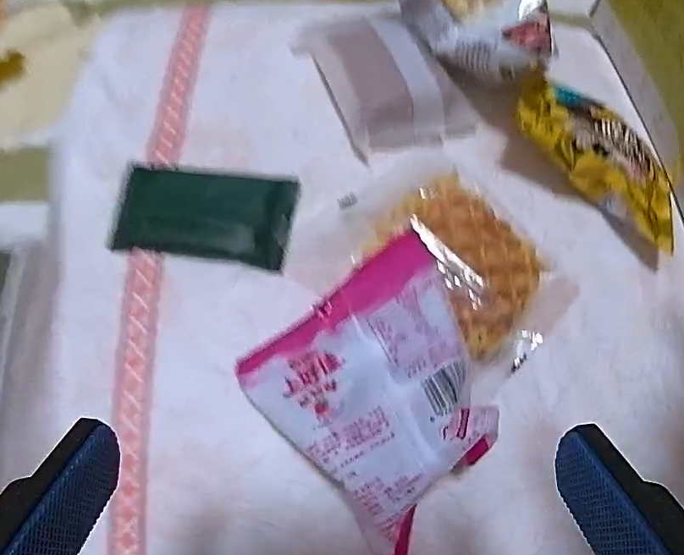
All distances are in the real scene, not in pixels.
The Euclidean distance from the point at [51, 414] to the point at [63, 86] measures 17.8 inches.
The distance from the camera to the point at [51, 414] comes out to 8.7 inches.
Comparing the point at [2, 536] and the point at [63, 86], the more distant object is the point at [63, 86].
The range from the camera to the point at [57, 354] is 9.2 inches.
The scene depth at the point at [281, 66] is 12.7 inches.
From the look of it, the point at [401, 154] is 11.8 inches from the camera.
The point at [155, 382] is at a depth of 9.3 inches.
